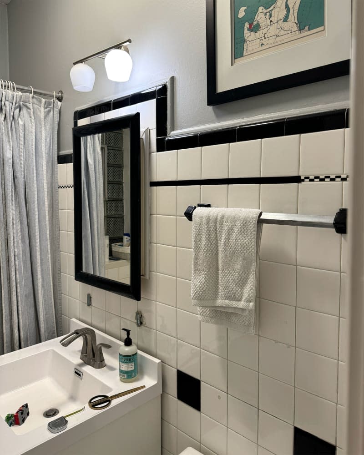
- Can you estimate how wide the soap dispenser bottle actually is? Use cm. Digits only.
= 7
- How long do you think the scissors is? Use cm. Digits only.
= 20
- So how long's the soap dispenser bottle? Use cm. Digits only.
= 20
